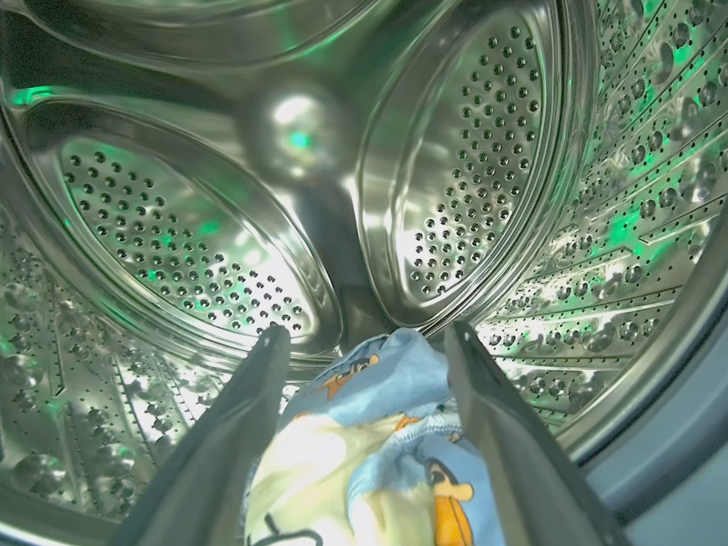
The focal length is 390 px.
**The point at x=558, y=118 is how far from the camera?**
34 centimetres.

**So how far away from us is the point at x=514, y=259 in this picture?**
39 centimetres.

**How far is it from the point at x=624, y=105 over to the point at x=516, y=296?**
18 centimetres.

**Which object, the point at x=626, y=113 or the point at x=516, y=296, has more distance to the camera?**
The point at x=516, y=296.

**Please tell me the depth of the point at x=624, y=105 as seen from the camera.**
28 centimetres.

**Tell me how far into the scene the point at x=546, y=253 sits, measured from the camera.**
36 centimetres.

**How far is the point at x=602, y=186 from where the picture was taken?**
32 centimetres.

